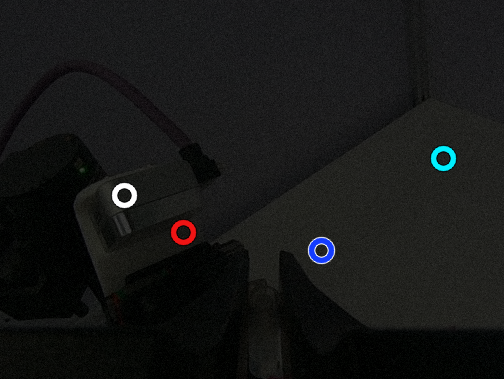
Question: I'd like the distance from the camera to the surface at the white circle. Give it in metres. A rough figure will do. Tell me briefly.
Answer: Roughly 0.16 meters.

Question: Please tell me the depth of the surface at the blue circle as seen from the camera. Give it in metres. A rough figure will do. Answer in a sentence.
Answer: The surface at the blue circle sits about 0.69 meters away.

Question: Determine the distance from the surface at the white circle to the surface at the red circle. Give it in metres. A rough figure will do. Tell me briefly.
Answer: 0.05 meters or so.

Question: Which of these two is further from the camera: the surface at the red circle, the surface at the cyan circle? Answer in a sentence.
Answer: I'd go with the surface at the cyan circle.

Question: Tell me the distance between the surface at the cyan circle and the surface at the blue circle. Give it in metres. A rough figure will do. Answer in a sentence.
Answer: It comes to 0.31 meters.

